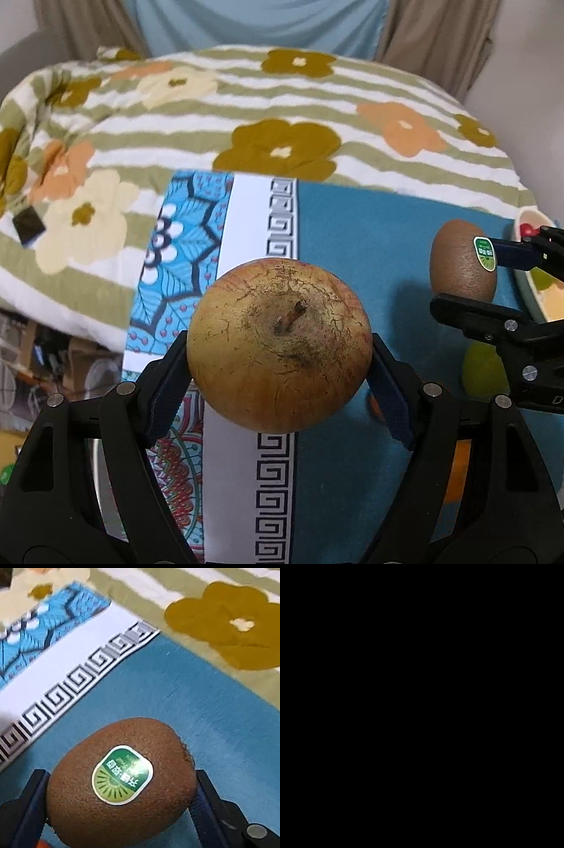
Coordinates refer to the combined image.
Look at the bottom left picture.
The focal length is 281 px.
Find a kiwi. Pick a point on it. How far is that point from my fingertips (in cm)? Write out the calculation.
Where the fingertips would meet: pixel (120, 783), depth ≈ 12.9 cm
Kiwi: pixel (120, 784), depth ≈ 9.4 cm
Forward = object depth - fingertip depth = 9.4 - 12.9 = -3.5 cm
Right of the fingertips ≈ 0.0 cm
Down from the fingertips ≈ -1.0 cm
Distance = √(forward² + right² + down²) = √((-3.5)² + 0.0² + (-1.0)²) = 3.6 cm
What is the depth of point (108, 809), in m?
0.092
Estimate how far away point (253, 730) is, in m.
0.197
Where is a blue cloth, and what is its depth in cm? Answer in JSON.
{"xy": [231, 759], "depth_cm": 18.7}
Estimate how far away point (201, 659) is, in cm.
23.8
